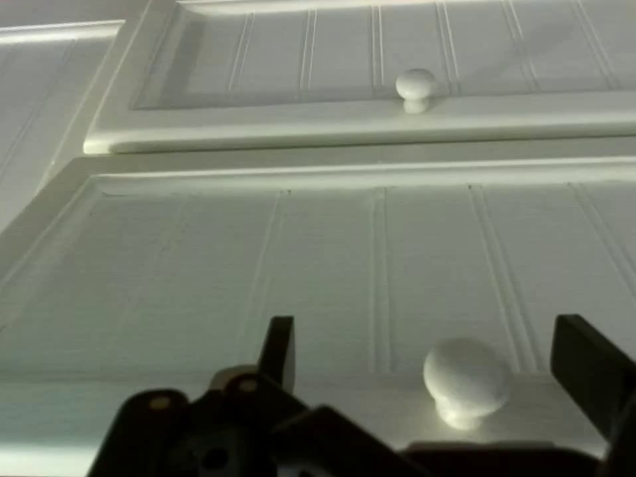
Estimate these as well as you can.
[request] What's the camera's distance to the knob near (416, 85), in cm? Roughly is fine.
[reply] 31 centimetres.
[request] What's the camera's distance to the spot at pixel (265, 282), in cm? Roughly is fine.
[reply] 26 centimetres.
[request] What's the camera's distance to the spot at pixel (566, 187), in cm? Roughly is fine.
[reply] 29 centimetres.
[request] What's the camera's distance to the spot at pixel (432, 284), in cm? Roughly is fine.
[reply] 25 centimetres.
